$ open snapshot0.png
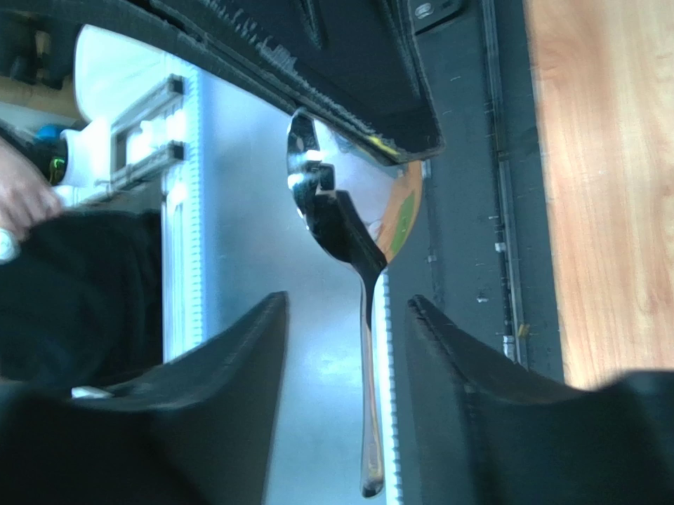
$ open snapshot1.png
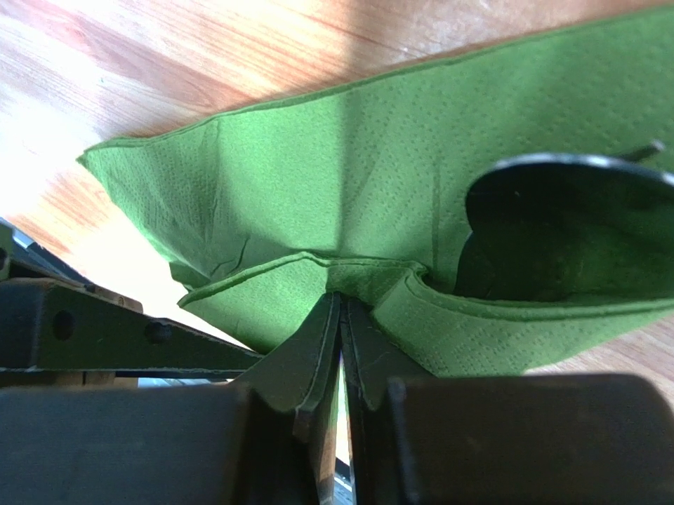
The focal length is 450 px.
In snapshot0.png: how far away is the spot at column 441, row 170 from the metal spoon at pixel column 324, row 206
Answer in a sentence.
My estimate is 29.9cm.
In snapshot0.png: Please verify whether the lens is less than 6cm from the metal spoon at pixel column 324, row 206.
no
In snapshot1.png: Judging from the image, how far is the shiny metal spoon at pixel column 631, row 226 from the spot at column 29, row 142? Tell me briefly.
Best guess: 26.3cm.
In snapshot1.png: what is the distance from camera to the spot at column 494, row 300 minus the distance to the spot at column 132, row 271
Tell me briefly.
Approximately -19.0cm.
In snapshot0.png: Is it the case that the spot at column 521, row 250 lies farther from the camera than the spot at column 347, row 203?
yes
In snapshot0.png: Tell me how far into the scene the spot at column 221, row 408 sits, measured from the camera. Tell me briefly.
Around 7.8cm.
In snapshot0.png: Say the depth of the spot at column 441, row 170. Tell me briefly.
39.2cm.
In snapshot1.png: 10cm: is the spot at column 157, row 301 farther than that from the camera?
yes
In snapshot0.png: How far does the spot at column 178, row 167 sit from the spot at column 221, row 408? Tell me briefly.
Looks like 72.0cm.
